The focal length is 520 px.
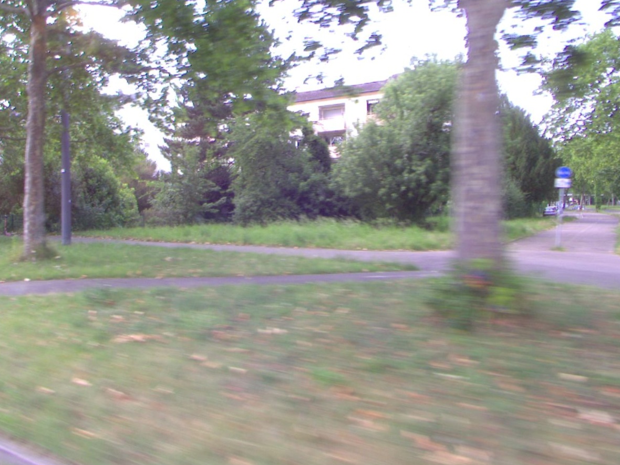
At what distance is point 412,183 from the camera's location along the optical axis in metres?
23.5

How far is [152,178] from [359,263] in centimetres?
3680

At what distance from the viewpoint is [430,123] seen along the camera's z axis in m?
23.6

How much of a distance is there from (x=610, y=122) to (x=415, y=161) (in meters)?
23.1

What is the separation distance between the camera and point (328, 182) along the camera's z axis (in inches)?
1091

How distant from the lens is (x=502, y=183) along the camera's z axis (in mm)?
5886

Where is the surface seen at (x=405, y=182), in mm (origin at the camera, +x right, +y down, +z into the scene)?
(4506, -2297, 24661)

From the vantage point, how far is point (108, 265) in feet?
40.2

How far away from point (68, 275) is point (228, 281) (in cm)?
352

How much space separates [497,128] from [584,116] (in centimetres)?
4122

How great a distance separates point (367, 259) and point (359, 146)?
1009 cm

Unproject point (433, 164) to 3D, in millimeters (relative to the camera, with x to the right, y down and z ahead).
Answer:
(5637, -3004, 23987)

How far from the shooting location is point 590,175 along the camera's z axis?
243 ft

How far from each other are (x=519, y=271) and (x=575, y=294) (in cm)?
406

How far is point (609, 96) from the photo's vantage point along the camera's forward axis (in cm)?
3737

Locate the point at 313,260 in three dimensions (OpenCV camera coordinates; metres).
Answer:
(0.08, 0.72, 13.85)

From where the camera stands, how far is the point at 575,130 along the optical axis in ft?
141

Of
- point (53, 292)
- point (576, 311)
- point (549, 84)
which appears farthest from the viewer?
point (549, 84)

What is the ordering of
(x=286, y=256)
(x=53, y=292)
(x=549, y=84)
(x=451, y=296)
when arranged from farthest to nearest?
(x=286, y=256), (x=549, y=84), (x=53, y=292), (x=451, y=296)

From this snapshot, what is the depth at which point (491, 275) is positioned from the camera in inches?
218

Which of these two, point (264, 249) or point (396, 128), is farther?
point (396, 128)

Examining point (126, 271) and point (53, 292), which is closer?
point (53, 292)

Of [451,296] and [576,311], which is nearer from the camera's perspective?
[451,296]
